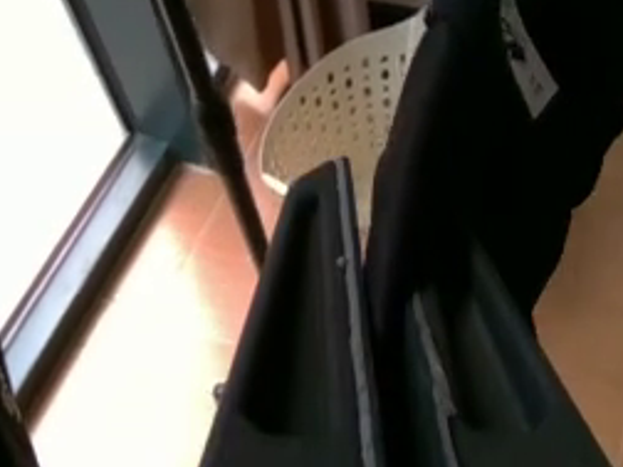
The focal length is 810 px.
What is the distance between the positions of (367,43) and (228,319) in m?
0.56

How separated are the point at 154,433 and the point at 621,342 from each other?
2.626 feet

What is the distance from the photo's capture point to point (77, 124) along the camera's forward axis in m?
1.56

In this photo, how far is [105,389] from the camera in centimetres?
144.4

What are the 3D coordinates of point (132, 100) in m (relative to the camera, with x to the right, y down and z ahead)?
(-0.352, -0.264, 1.577)

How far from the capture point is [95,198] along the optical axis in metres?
1.62

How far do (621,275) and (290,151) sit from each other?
0.61m

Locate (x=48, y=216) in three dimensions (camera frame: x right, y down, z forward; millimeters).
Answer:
(-511, -34, 1558)

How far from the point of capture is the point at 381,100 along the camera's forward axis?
1462 millimetres

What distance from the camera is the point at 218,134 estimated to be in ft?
2.16

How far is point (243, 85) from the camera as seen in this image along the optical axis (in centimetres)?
178.8

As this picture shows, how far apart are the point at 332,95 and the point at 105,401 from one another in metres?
0.68

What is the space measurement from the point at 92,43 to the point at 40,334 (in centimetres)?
54.0

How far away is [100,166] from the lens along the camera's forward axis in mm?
1636

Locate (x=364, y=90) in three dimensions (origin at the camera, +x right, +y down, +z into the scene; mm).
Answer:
(96, -260, 1452)

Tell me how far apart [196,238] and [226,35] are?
15.96 inches

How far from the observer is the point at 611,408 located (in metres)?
1.26

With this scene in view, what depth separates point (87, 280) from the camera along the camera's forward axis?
60.05 inches
